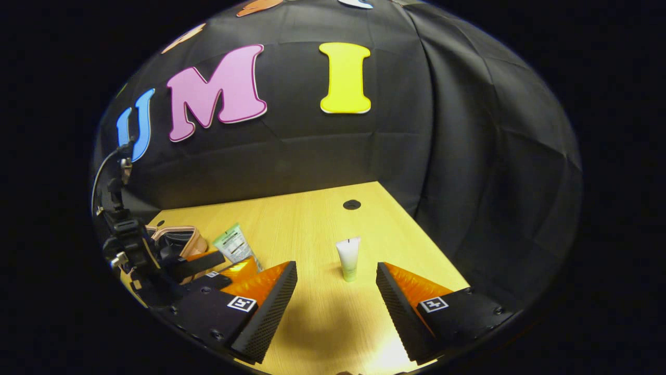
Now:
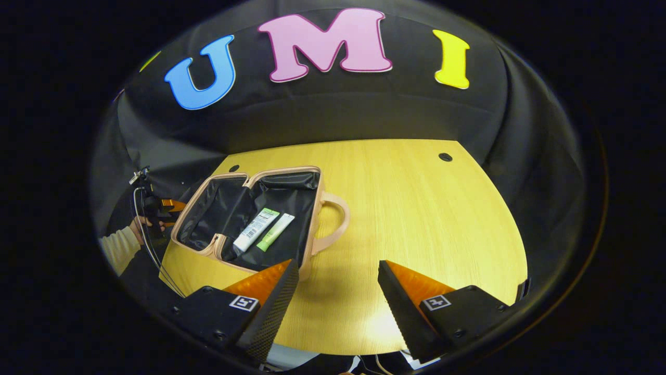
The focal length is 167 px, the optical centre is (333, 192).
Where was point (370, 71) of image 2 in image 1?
[245, 119]
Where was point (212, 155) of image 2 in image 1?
[149, 208]
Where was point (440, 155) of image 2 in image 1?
[345, 203]
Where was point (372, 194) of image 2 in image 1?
hidden
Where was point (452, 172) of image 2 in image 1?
[356, 223]
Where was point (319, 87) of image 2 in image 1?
[206, 144]
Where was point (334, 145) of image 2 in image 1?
[237, 203]
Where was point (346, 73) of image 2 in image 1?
[225, 126]
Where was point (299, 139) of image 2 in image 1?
[205, 199]
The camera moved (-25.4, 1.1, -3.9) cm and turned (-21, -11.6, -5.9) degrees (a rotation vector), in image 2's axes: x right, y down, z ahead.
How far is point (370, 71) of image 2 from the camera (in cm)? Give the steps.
Same point in image 1: (245, 119)
Lens distortion: too large to triangulate
Depth ≈ 36.4 cm
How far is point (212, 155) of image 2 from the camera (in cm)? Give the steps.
Same point in image 1: (149, 208)
Lens distortion: too large to triangulate
Depth ≈ 63.6 cm
